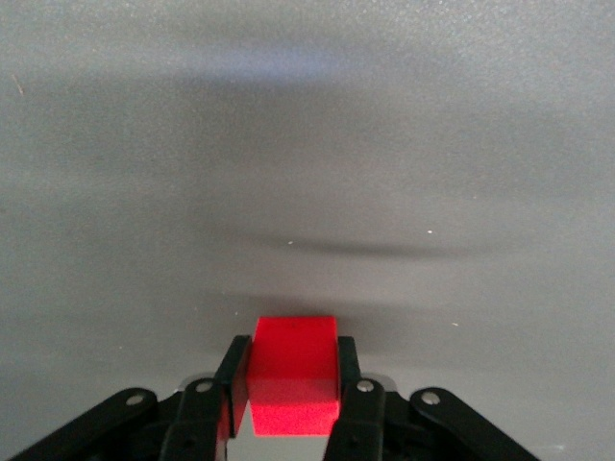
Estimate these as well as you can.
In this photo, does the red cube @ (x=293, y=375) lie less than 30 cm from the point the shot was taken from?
Yes.
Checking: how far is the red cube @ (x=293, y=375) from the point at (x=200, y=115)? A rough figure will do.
Roughly 10 cm.
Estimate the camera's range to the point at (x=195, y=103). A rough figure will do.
Roughly 13 cm.
